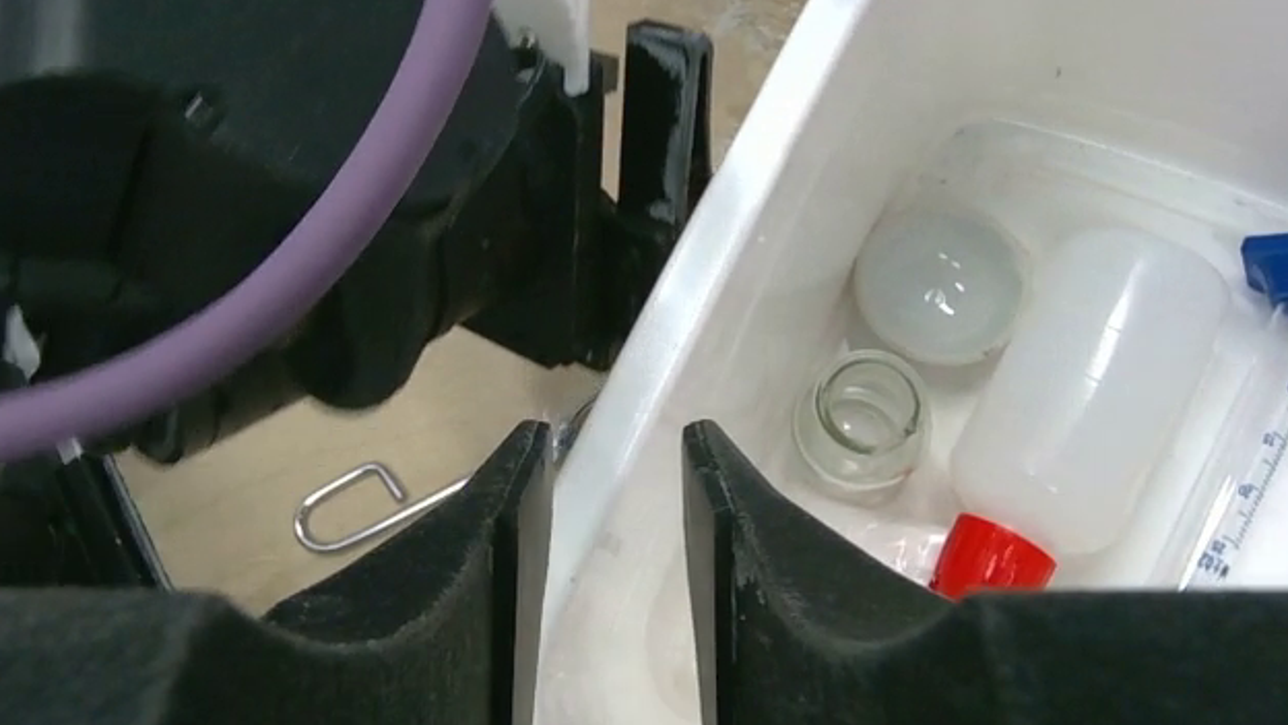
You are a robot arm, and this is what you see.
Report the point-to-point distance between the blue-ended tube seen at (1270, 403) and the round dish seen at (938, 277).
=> Around 12.3 cm, point to point.
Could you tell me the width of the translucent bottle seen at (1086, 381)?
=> Somewhere near 6.0 cm.
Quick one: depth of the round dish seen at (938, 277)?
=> 34.1 cm from the camera.
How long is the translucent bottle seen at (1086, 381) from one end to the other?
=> Looks like 11.4 cm.
